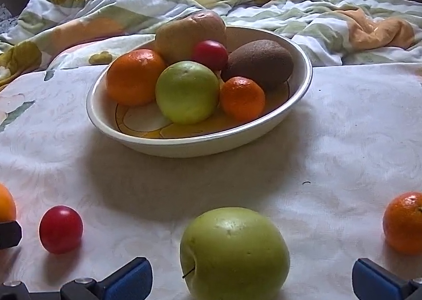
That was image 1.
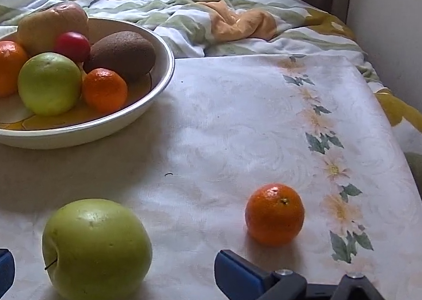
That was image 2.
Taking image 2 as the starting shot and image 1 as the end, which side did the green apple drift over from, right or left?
Left
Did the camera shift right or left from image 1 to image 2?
Right
